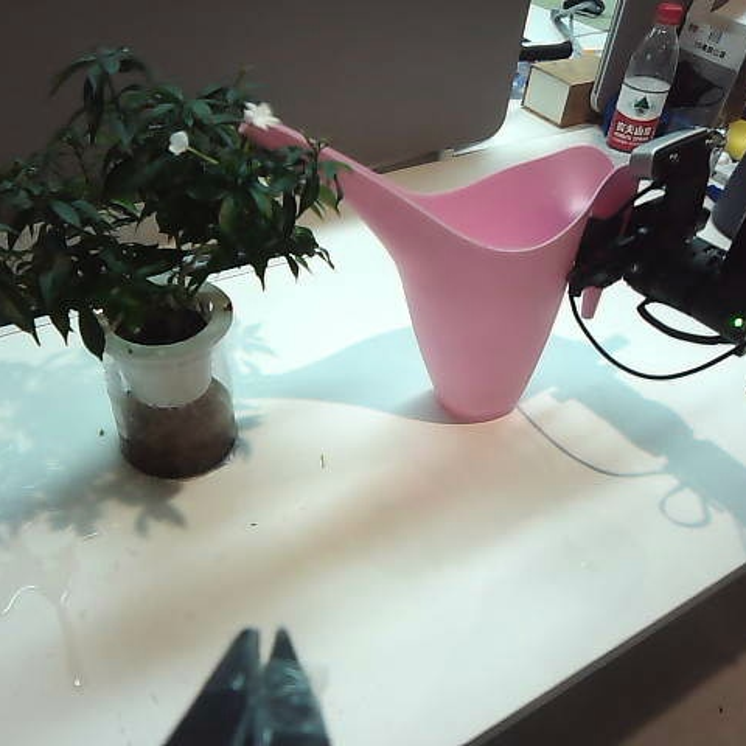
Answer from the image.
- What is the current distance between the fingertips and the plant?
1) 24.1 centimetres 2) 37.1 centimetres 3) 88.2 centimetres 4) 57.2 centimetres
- 2
